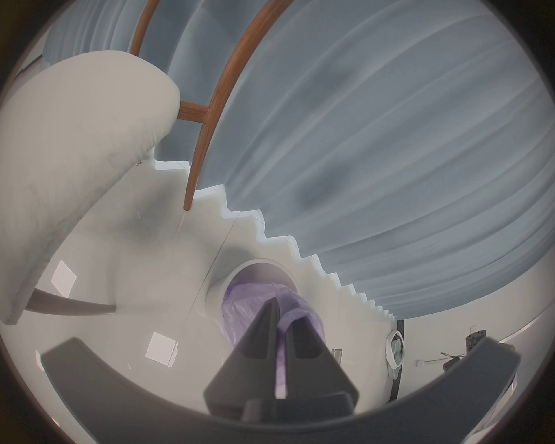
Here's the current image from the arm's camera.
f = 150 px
Looking through the camera, the spot at pixel (294, 96) is about 0.31 m away.
In this photo, of the spot at pixel (378, 307) and the spot at pixel (279, 112), the one closer to the camera is the spot at pixel (279, 112).
From where the picture was taken, the spot at pixel (375, 167) is about 0.33 m away.
From the lens, the spot at pixel (396, 214) is about 0.43 m away.
Straight-line distance, the spot at pixel (294, 96) to the spot at pixel (235, 197): 0.39 m.
